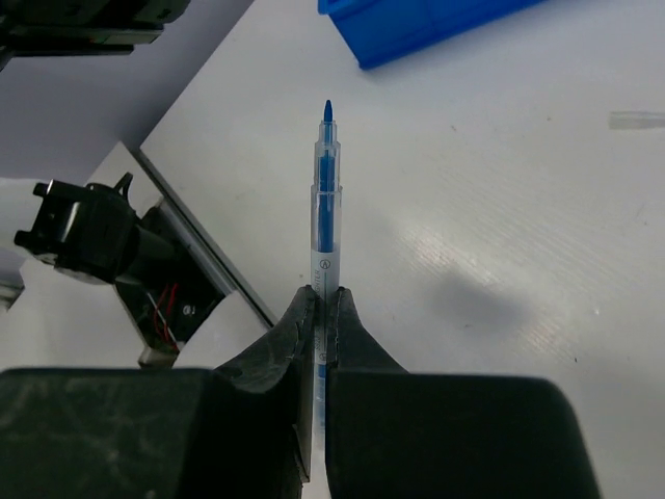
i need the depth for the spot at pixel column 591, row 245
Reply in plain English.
Along the camera's viewing axis, the spot at pixel column 591, row 245 is 277 mm out.
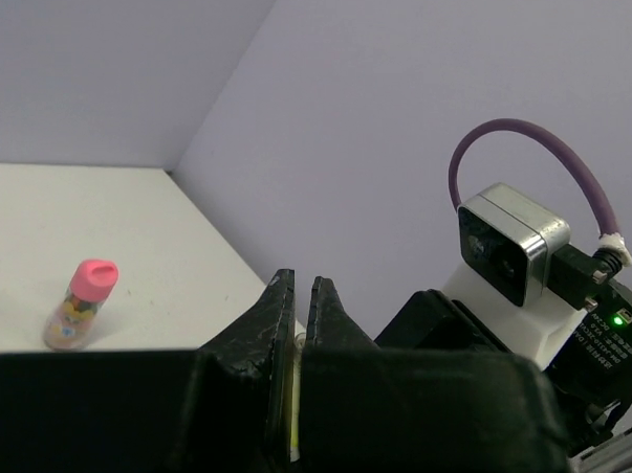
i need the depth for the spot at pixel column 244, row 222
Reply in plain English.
Along the camera's viewing axis, the spot at pixel column 244, row 222 is 915 mm out.
